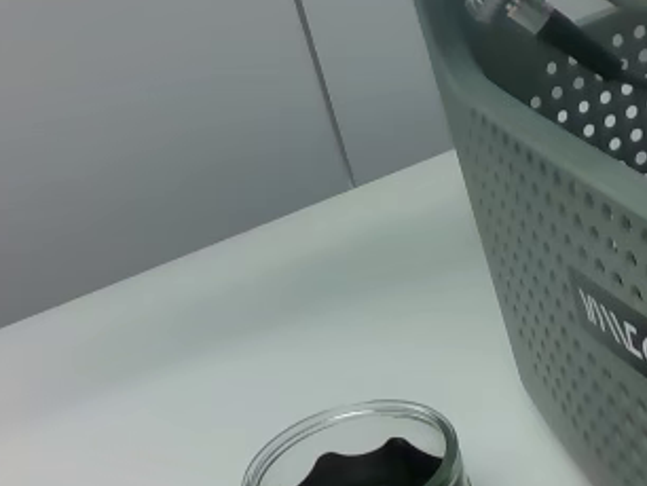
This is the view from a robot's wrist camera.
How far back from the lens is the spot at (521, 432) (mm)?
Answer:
approximately 499 mm
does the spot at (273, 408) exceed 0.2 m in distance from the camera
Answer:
yes
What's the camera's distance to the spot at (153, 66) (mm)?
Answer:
approximately 798 mm
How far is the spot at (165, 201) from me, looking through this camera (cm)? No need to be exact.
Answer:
approximately 83 cm
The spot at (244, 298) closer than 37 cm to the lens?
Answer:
no
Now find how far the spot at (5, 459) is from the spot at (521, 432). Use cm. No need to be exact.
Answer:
approximately 25 cm
